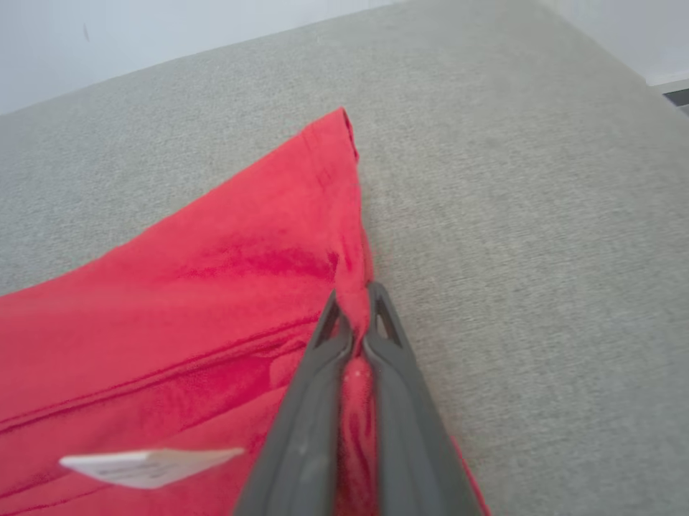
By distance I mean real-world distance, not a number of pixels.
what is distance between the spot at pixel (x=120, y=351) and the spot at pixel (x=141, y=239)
Approximately 2 inches
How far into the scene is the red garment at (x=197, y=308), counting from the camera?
Approximately 6 inches
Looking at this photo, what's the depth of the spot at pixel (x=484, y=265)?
Approximately 6 inches
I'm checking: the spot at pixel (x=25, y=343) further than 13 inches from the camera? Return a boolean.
False
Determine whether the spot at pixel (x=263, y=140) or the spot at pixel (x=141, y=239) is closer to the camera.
The spot at pixel (x=141, y=239)
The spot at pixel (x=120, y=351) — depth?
Approximately 6 inches
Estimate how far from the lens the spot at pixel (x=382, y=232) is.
Approximately 7 inches
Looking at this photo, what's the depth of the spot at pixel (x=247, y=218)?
Approximately 7 inches
